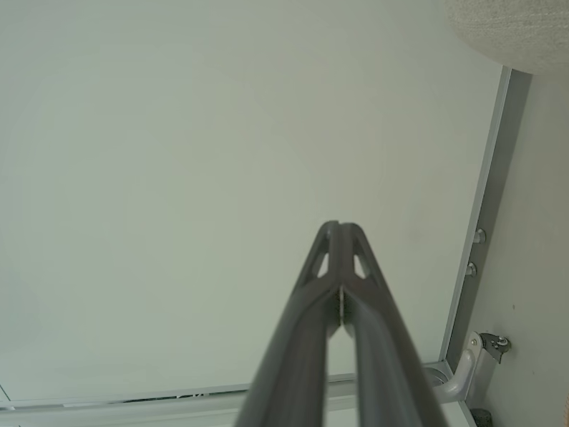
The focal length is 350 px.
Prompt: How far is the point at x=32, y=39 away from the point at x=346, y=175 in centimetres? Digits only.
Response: 57.1

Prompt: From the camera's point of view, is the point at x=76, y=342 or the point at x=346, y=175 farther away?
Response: point at x=76, y=342

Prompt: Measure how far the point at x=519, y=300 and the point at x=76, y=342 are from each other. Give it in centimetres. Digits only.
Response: 101.4

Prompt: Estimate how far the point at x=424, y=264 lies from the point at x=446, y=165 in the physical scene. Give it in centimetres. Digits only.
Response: 24.6

